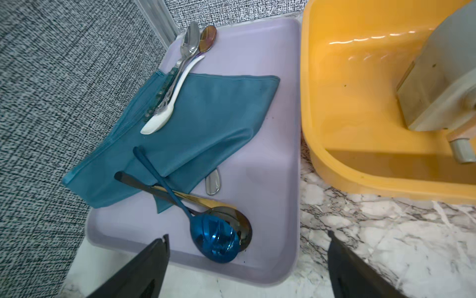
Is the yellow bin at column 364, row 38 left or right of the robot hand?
right
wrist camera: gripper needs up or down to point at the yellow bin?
up
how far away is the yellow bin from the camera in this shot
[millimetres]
239
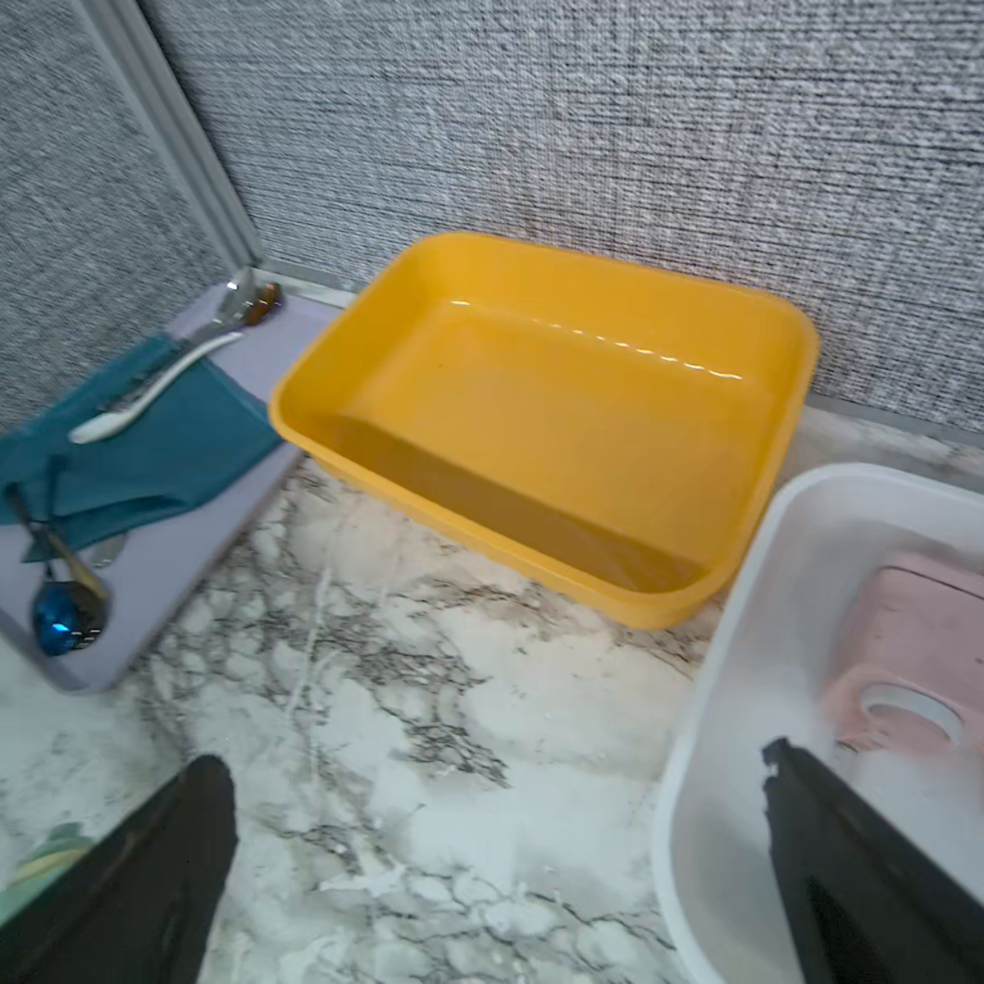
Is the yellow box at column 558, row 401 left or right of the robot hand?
right
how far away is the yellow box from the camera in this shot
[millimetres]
468
